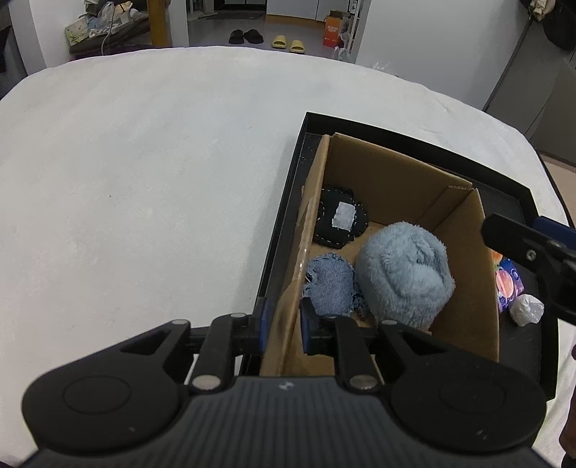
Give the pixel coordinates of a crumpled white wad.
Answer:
(527, 310)

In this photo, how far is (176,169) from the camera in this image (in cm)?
30.9

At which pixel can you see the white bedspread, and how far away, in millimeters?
[144, 162], 312 millimeters

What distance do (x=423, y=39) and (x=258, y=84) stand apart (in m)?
1.271

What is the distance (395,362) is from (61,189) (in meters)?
0.425

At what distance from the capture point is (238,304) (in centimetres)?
23.3

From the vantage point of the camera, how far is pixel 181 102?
39.1cm

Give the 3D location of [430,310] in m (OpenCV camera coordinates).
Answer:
(0.111, 0.055, 0.179)

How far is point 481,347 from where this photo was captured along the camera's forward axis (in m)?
0.147

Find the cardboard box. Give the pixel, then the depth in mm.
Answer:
[389,173], 220 mm

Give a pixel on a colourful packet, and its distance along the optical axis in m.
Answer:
(508, 284), 0.243 m

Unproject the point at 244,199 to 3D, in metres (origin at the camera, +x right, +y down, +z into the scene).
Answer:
(-0.046, -0.044, 0.294)

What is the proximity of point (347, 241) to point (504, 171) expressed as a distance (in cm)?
44.3

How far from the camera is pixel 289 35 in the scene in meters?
1.709

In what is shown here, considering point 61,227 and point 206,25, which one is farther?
point 206,25

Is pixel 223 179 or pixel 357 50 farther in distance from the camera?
pixel 357 50

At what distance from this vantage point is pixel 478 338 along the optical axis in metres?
0.153

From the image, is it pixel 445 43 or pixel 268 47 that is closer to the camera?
pixel 445 43

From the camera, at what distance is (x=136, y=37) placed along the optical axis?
88.8 centimetres

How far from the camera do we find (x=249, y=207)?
0.289 metres

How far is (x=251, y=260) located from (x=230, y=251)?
0.023 metres
